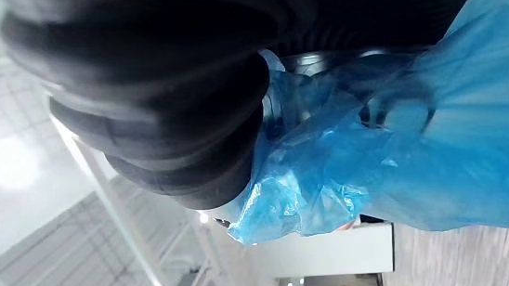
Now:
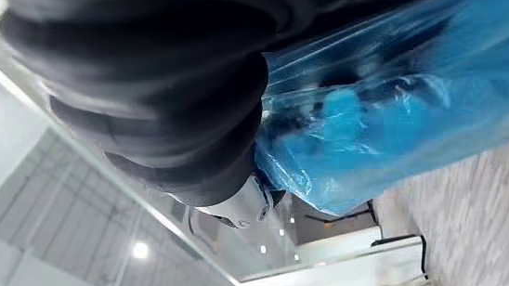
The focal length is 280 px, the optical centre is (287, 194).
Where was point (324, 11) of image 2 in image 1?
moved
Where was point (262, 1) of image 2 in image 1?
on the gripper
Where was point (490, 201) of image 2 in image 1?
out of view
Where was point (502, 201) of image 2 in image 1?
out of view
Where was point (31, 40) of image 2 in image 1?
on the gripper
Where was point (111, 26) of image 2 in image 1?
on the gripper
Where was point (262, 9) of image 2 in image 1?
on the gripper
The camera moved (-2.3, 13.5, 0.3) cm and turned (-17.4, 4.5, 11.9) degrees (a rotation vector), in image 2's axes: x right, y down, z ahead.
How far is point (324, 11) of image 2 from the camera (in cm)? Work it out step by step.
Same point in image 1: it moved, so can't triangulate
Estimated depth ≈ 14.7 cm
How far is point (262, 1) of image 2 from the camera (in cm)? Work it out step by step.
Same point in image 1: it moves with the camera, so can't triangulate
Estimated depth ≈ 11.9 cm
